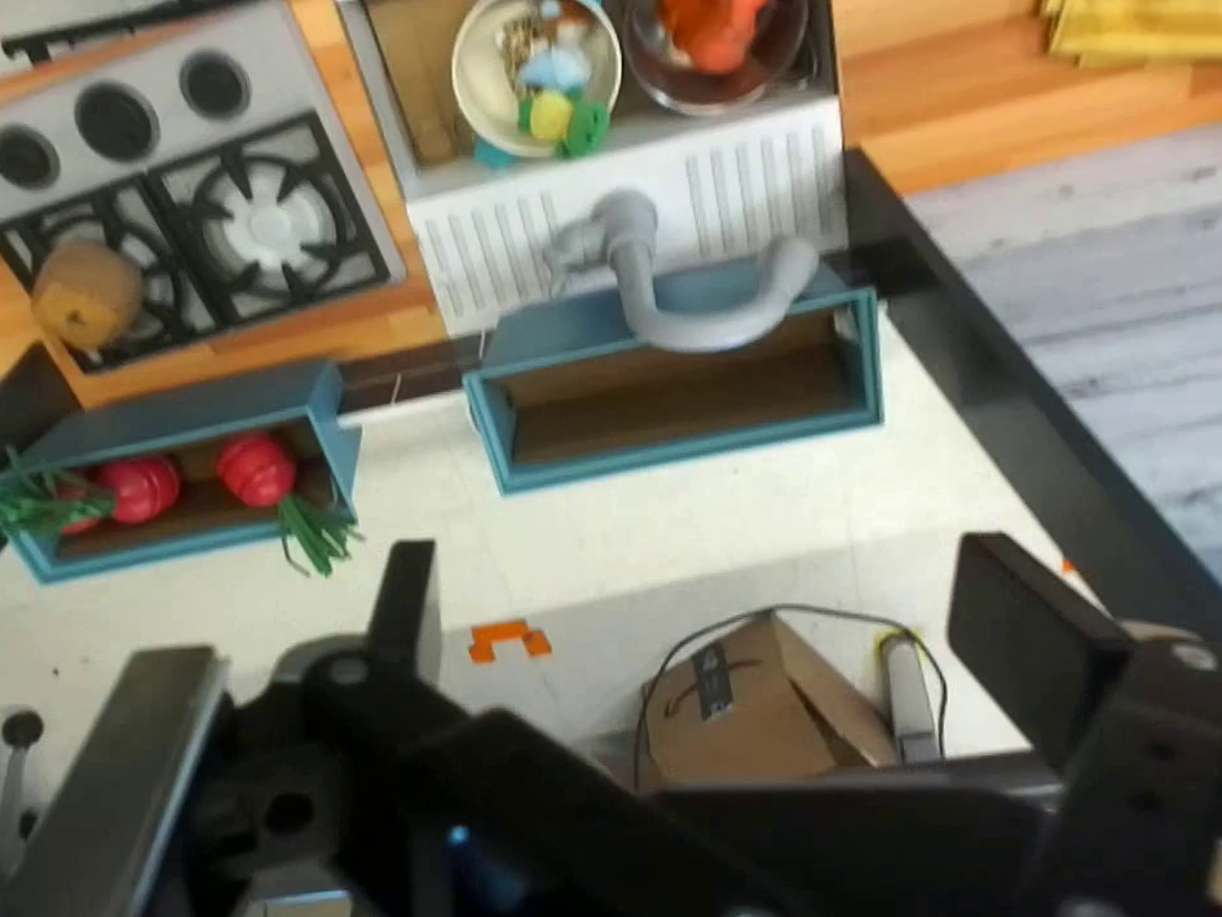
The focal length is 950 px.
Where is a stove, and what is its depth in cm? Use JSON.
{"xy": [173, 157], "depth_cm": 69.8}
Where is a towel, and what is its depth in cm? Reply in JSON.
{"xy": [1179, 36], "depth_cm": 62.8}
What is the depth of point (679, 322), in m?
0.57
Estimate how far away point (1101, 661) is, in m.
0.12
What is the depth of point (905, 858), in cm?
8.7
